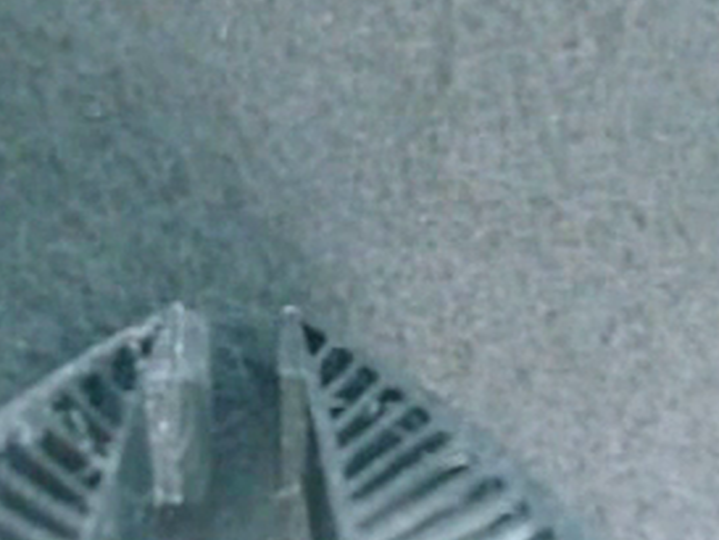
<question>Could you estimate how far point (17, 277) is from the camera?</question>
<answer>130mm</answer>
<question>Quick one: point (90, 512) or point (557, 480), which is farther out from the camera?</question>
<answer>Point (557, 480)</answer>
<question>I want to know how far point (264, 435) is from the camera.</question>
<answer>134mm</answer>
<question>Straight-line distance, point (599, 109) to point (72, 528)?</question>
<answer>72mm</answer>
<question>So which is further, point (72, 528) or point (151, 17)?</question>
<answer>Point (151, 17)</answer>
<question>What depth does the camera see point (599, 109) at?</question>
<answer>134mm</answer>
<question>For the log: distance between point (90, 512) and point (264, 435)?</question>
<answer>32mm</answer>
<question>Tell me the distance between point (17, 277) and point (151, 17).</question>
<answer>33mm</answer>
